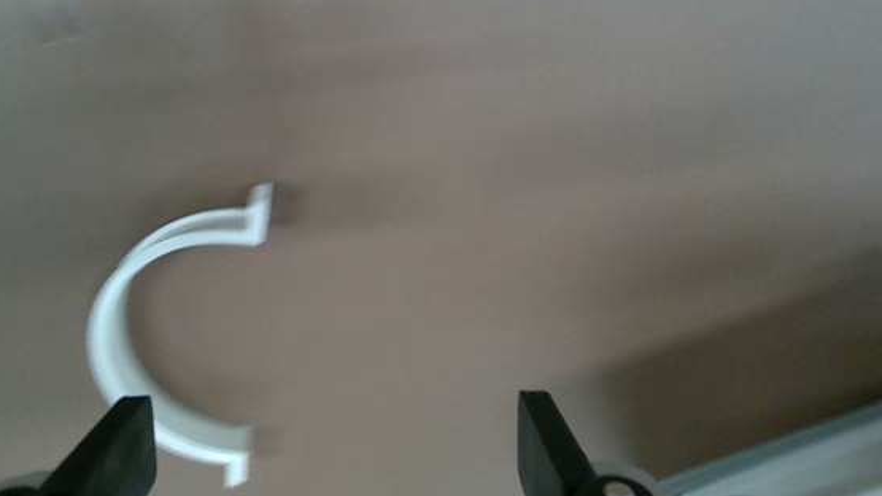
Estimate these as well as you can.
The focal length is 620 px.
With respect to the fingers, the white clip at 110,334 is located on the left.
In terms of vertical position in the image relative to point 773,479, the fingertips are further up.
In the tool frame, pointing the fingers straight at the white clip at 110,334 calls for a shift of 147 mm to the left and 50 mm down.
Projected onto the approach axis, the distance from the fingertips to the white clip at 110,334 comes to 191 mm.
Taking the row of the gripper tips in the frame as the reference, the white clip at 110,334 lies above it.
